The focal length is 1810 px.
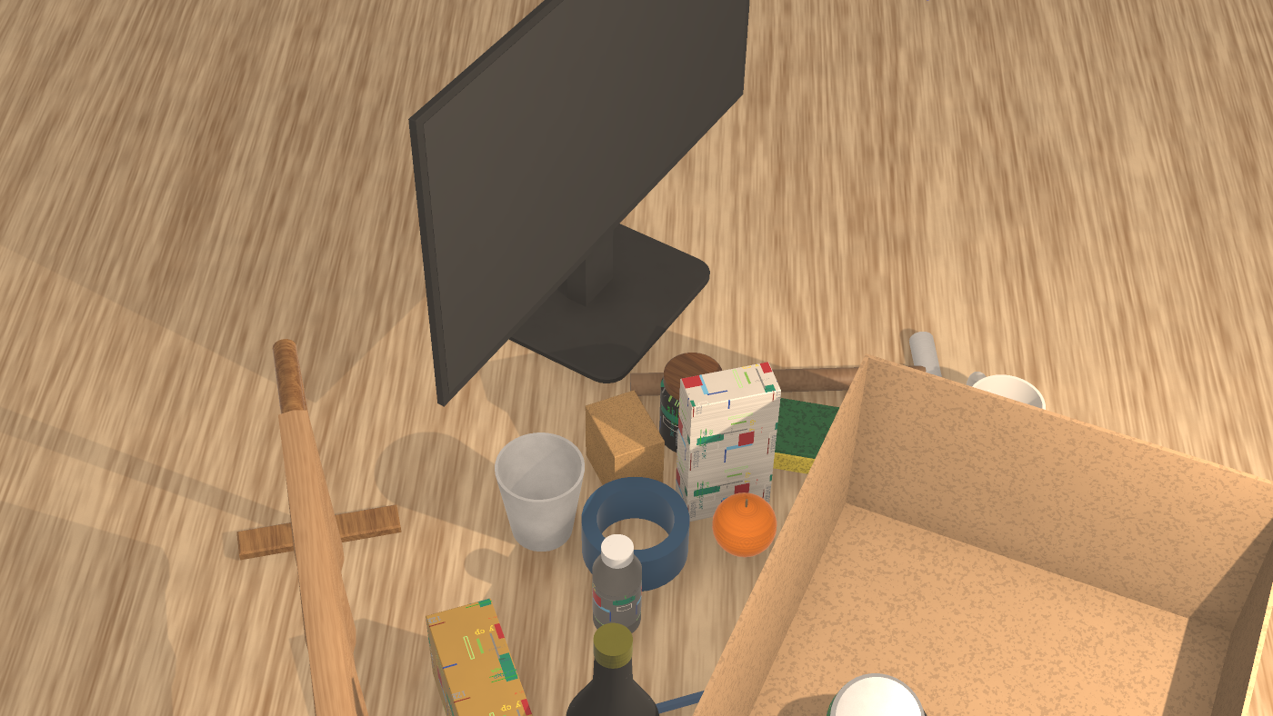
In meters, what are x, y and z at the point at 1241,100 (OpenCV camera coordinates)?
(0.771, -0.328, 2.299)

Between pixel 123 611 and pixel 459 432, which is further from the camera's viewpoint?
pixel 459 432

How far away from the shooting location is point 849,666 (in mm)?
1706

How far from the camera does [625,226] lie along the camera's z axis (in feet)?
6.917

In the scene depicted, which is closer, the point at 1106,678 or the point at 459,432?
the point at 1106,678

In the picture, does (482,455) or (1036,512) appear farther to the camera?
(482,455)

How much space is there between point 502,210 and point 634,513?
338 mm

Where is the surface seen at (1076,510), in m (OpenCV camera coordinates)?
(0.416, 0.144, 1.709)

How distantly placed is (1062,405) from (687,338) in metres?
0.412

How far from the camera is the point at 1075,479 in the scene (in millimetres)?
1680

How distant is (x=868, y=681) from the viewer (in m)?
1.606

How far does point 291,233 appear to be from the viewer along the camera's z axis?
6.914ft

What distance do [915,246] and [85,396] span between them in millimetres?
946

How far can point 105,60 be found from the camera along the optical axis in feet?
7.630

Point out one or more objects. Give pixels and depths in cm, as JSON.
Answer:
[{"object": "box", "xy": [623, 440], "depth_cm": 179.5}]

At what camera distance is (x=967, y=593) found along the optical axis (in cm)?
176.5

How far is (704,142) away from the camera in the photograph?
7.315 feet

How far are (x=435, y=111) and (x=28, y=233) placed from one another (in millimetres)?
774
